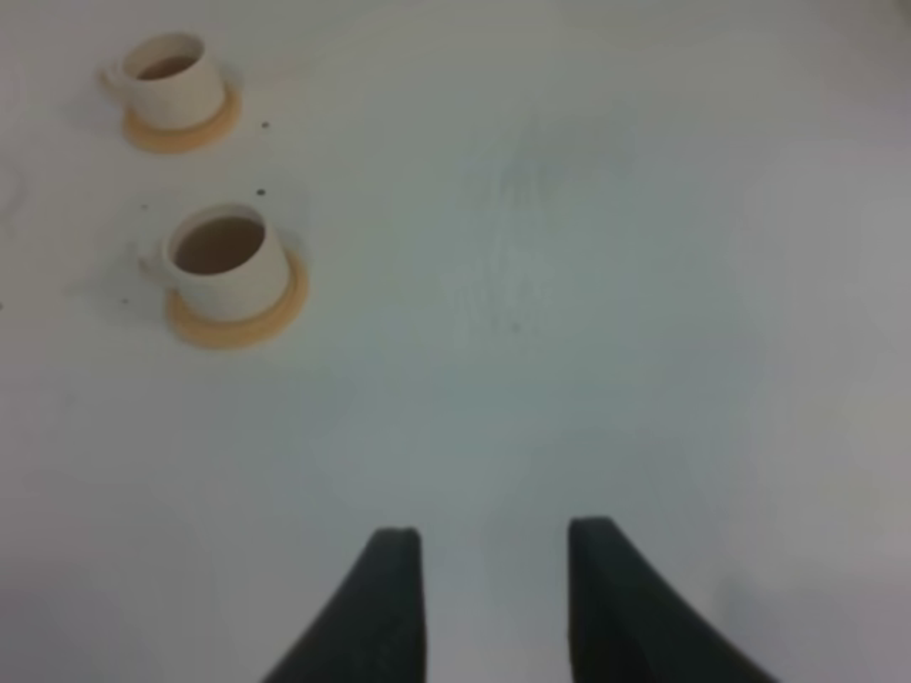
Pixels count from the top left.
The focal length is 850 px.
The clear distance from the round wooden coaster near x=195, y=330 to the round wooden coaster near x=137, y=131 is 13 centimetres.
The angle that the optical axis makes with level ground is 52 degrees.
